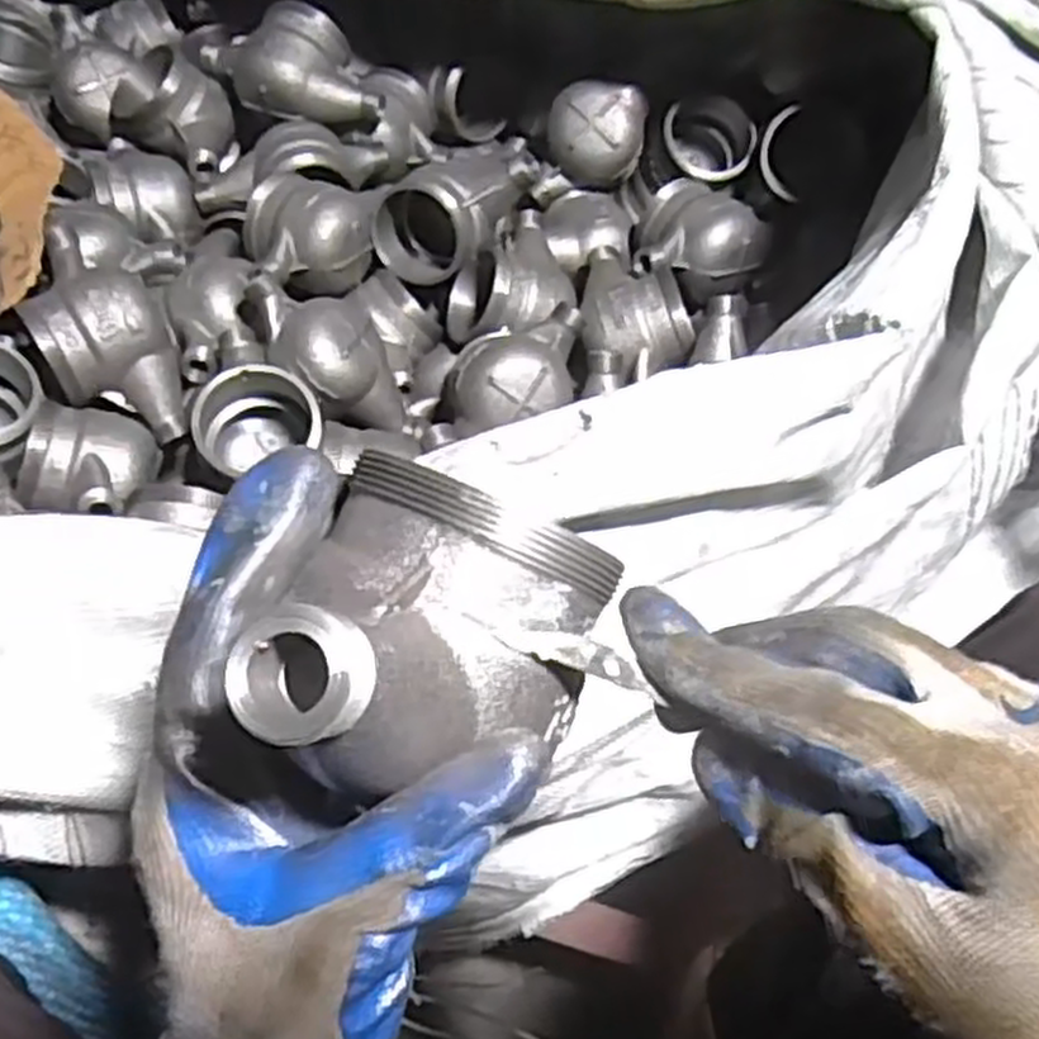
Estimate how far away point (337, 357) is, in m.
0.655
